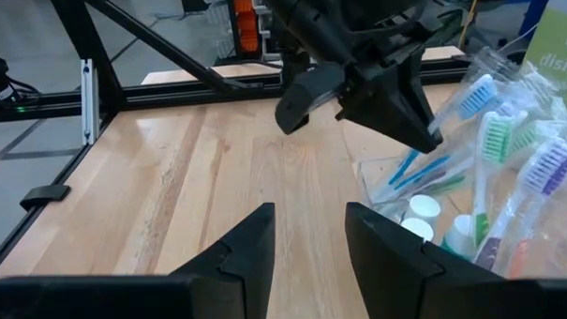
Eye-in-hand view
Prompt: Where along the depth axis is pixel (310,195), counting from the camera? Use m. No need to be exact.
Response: 0.38 m.

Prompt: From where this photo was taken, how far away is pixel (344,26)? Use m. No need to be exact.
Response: 0.23 m.

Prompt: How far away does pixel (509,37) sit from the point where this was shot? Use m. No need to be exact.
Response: 2.75 m.

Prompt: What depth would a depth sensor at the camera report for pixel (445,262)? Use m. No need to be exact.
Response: 0.06 m.

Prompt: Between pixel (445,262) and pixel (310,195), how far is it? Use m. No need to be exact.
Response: 0.32 m.

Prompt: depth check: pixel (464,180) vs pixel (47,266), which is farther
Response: Pixel (47,266).

